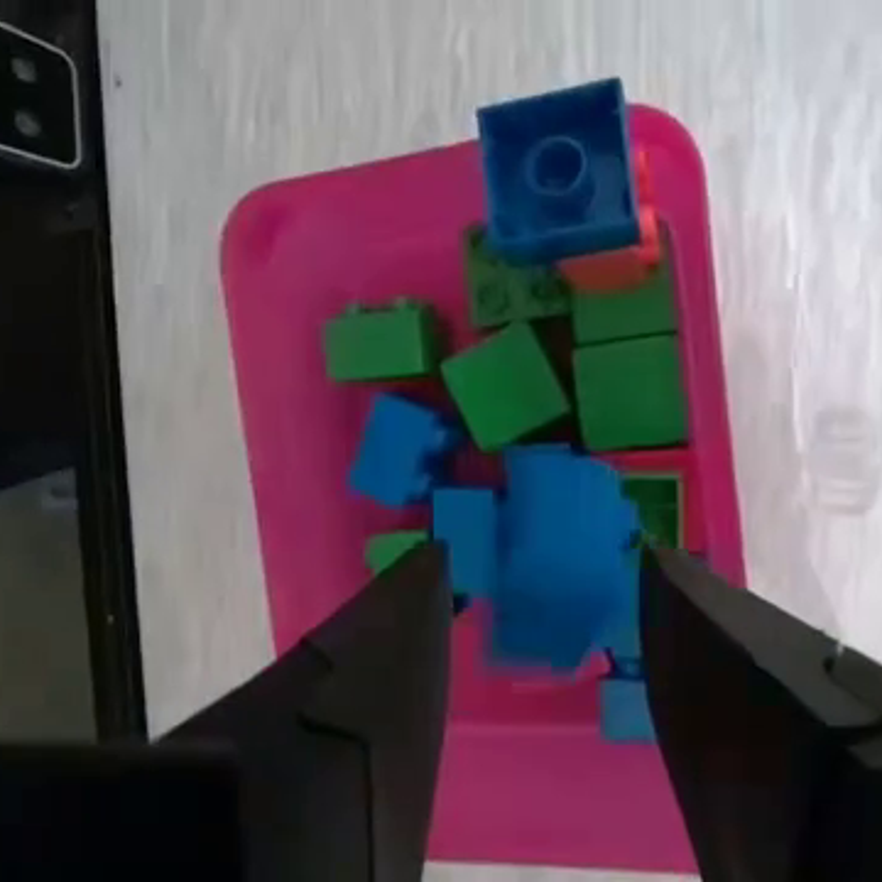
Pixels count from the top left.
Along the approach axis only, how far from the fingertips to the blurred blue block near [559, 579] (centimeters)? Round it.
9 centimeters.
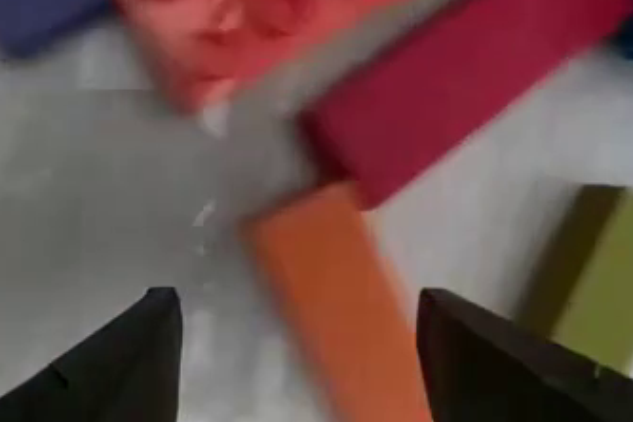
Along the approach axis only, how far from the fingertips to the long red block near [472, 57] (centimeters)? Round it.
4 centimeters.
